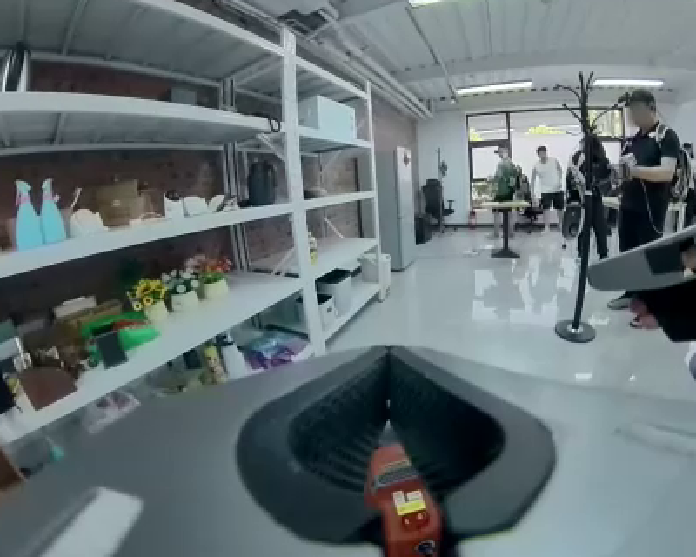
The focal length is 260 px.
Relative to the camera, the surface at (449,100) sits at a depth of 427 cm.
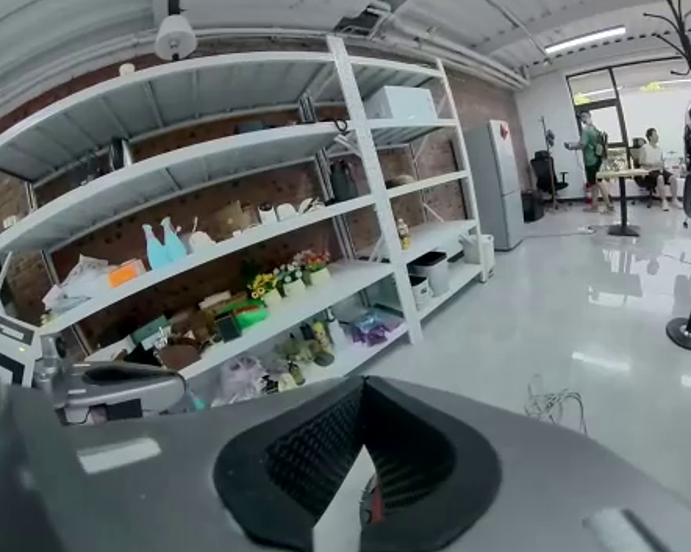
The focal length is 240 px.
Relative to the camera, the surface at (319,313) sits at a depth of 148 cm.
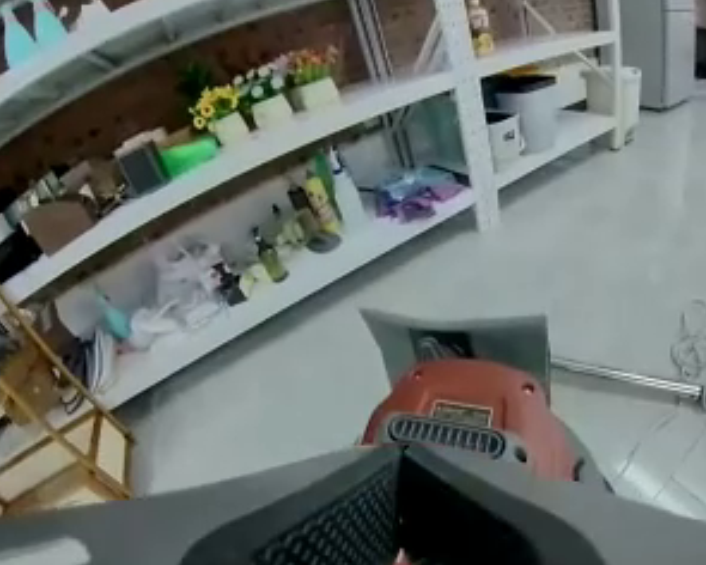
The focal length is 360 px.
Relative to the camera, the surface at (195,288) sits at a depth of 119 cm.
